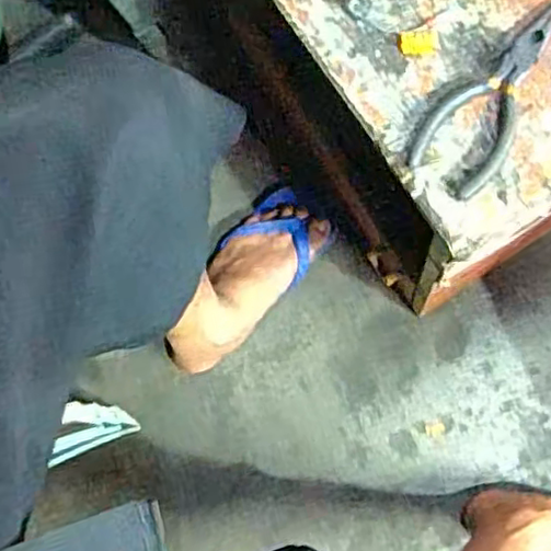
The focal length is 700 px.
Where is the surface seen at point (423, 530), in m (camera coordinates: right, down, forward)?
(0.179, 0.302, 0.853)

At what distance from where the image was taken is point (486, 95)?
418mm

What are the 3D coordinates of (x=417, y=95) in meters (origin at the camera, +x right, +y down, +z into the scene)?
(0.090, -0.113, 0.427)

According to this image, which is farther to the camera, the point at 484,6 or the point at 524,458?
the point at 524,458

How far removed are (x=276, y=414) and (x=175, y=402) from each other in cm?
12.7

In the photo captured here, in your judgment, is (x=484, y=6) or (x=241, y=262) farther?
(x=241, y=262)

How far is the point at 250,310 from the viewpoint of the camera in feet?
2.773

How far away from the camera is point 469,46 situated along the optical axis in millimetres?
429

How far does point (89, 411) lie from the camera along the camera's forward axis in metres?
0.870

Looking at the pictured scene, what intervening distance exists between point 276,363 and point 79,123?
553 millimetres

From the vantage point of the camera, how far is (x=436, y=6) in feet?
1.429

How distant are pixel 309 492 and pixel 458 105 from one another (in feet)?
1.982

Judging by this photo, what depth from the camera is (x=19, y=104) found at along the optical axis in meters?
0.407

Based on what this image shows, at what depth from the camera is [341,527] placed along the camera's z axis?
87.9 centimetres

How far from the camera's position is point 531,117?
412mm

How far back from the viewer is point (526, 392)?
86.3cm

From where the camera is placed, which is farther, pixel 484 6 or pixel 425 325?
pixel 425 325

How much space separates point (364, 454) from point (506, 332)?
23.3 cm

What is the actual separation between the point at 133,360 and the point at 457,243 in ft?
2.013

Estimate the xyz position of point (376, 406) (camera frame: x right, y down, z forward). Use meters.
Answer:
(0.128, 0.162, 0.885)

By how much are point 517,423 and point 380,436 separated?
17.0cm
